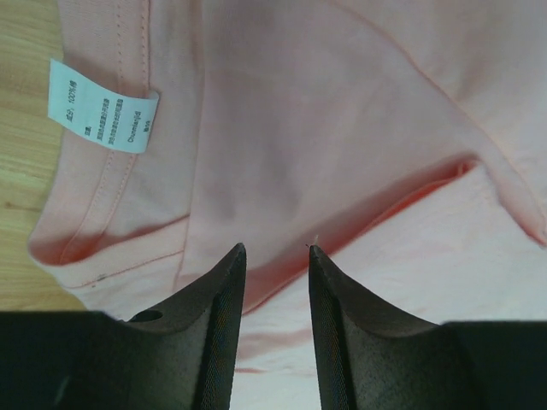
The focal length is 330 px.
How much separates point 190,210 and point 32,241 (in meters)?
0.073

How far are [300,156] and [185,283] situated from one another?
0.338 feet

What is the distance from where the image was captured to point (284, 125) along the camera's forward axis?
0.141 meters

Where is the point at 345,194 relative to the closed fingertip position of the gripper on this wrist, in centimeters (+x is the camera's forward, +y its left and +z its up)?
(2.0, -3.5, 2.7)

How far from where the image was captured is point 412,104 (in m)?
0.142

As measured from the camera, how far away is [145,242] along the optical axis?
0.169 metres

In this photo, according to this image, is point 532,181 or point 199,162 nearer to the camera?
point 199,162

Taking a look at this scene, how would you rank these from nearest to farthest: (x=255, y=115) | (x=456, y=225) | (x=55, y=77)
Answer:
(x=55, y=77)
(x=255, y=115)
(x=456, y=225)

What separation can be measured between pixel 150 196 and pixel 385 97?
0.113 meters

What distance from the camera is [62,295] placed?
0.190 m

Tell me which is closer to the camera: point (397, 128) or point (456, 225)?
point (397, 128)

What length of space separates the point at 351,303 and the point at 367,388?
1.14 inches

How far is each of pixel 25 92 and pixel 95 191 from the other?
1.83 inches

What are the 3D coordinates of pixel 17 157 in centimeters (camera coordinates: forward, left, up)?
(13.5, 10.7, 2.0)

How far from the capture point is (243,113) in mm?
136

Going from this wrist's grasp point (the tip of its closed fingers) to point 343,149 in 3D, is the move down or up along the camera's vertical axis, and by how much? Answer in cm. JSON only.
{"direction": "up", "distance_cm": 4.7}

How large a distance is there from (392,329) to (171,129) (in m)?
0.111

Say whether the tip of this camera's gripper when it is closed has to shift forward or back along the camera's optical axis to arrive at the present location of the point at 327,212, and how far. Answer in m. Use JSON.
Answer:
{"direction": "forward", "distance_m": 0.026}

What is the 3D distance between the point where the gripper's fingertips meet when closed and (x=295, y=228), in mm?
33

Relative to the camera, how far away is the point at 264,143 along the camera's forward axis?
145 millimetres

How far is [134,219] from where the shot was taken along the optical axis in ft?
0.530

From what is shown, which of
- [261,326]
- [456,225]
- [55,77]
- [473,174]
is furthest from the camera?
[261,326]

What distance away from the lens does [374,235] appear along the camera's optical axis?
181mm

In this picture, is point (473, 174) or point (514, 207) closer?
point (473, 174)

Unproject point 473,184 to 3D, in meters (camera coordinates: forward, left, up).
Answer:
(0.168, -0.099, 0.012)

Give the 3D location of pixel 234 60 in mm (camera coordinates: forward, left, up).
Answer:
(122, 16, 54)

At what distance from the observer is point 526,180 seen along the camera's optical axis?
17.7 centimetres
